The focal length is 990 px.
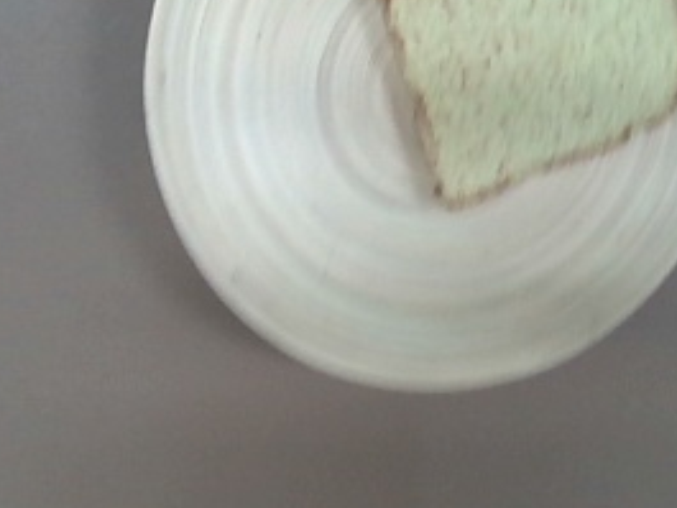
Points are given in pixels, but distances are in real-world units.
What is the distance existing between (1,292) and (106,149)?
0.302ft

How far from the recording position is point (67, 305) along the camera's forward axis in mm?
525

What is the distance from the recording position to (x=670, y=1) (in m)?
0.48

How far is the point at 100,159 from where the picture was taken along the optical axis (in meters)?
0.51

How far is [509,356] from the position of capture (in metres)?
0.53

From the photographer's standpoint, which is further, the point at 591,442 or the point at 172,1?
the point at 591,442

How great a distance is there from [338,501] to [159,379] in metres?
0.13

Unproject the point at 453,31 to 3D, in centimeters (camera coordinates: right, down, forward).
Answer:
(5.8, -11.1, 49.2)

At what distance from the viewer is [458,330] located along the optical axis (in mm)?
529

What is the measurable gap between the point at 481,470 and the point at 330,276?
0.530ft

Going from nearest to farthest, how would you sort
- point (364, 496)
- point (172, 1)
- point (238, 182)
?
point (172, 1) < point (238, 182) < point (364, 496)

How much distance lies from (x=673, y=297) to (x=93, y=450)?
343 mm

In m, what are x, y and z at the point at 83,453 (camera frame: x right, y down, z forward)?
(-0.139, 0.109, 0.544)

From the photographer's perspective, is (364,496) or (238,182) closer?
(238,182)

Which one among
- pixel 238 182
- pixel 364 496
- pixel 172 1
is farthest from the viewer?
pixel 364 496

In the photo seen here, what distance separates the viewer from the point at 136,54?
50.4 cm

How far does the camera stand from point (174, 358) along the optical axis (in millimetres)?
542

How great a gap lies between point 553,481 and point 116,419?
0.853 ft

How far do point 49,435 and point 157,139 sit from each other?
7.08 inches

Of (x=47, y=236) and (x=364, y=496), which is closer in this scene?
(x=47, y=236)

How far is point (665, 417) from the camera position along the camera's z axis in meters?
0.59

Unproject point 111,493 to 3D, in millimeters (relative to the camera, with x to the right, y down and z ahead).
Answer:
(-125, 133, 552)

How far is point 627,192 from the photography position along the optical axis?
52.1cm
